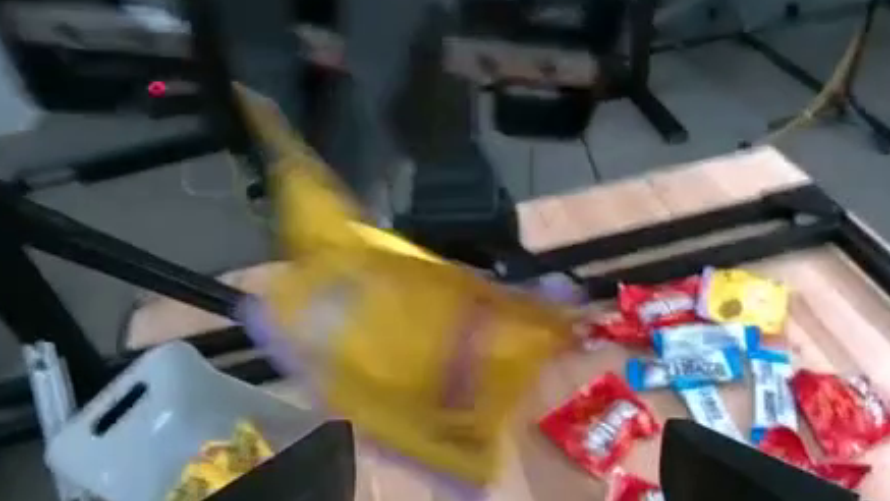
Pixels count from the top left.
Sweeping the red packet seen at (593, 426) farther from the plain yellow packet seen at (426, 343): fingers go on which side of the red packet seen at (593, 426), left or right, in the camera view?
Left
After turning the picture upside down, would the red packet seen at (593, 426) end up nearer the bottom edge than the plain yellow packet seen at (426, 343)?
No
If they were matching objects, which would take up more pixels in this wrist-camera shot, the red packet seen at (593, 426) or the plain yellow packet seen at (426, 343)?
The plain yellow packet
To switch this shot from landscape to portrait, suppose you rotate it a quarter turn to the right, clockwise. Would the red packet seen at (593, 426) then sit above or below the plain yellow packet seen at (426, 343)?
Below
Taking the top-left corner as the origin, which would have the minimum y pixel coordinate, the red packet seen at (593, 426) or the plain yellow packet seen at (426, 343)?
The plain yellow packet
